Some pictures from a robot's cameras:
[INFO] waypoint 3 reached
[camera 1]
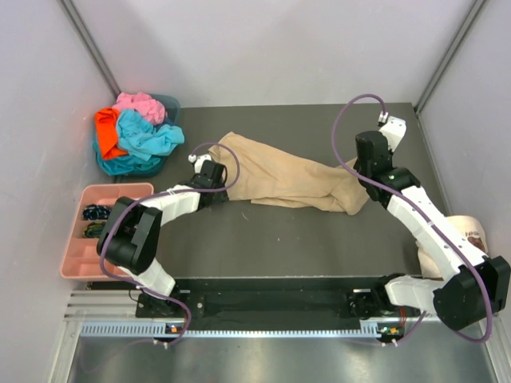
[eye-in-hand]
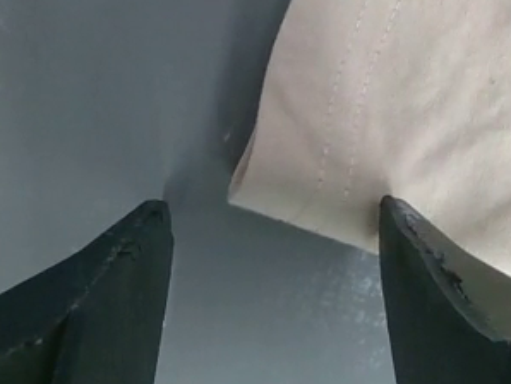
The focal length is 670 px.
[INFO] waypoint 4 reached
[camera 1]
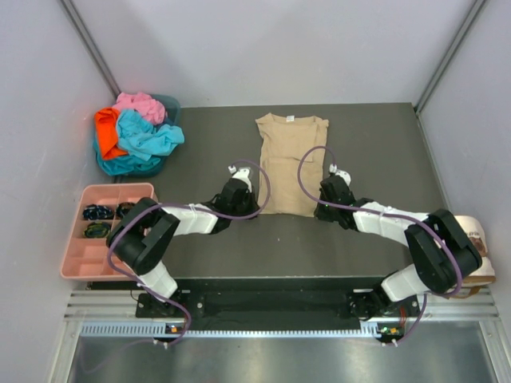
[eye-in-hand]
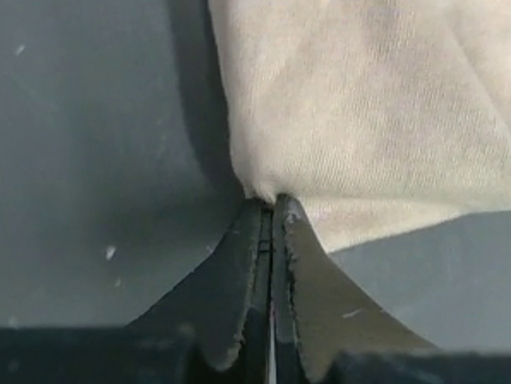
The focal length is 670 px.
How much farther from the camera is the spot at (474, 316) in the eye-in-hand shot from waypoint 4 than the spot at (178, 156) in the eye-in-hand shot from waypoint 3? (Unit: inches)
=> 1.3 inches
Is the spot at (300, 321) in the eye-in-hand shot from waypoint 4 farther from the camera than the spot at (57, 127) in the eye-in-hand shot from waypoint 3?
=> no
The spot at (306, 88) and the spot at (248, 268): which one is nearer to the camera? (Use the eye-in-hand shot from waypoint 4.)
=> the spot at (248, 268)
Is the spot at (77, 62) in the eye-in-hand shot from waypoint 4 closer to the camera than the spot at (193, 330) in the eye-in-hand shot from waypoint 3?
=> yes
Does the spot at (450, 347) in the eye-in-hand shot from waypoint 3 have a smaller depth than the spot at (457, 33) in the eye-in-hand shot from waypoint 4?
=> yes
